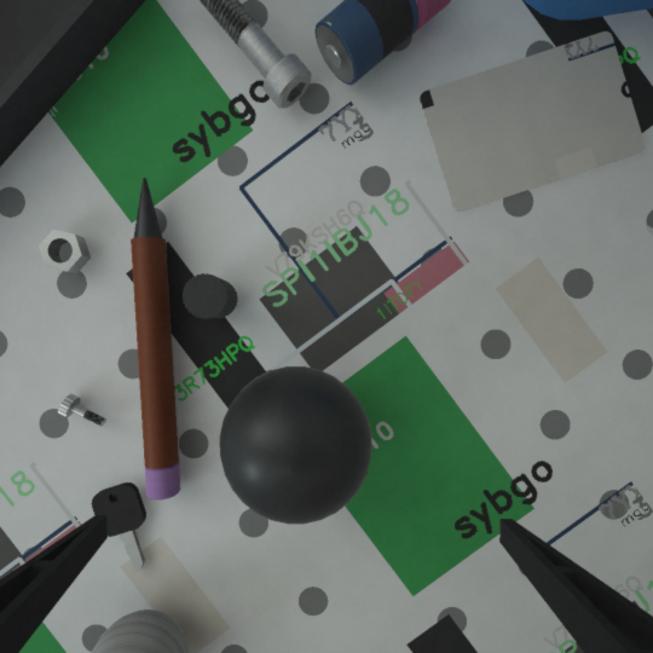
Along the approach axis only, how far from the fingertips to the cap at (209,296), in inches? Digits only. Answer: 2.2
Would the gripper still be short of the bolt at (79,410) after advancing 7 inches in the direction it points? Answer: nope
aim check on the ball at (295,445), tolerance 1 inch Answer: yep
